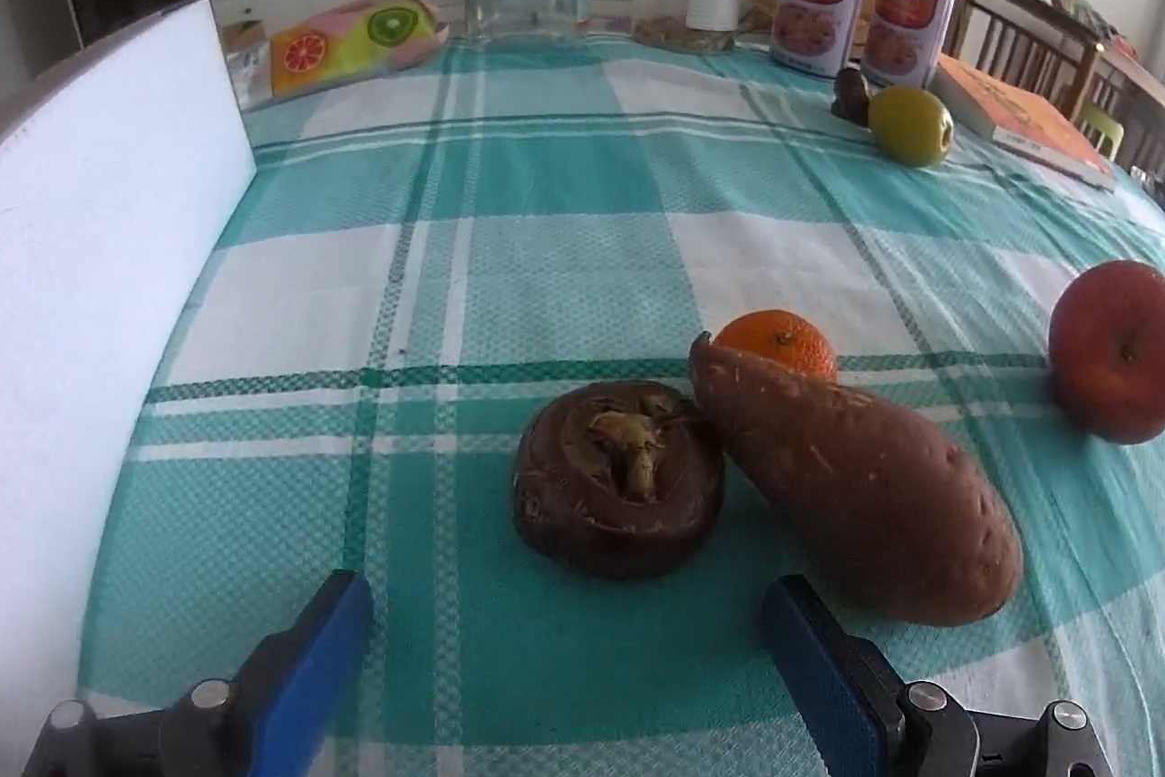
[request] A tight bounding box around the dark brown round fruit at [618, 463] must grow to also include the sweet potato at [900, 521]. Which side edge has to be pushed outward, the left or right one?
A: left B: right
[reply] B
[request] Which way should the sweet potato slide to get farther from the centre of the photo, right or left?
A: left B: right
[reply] B
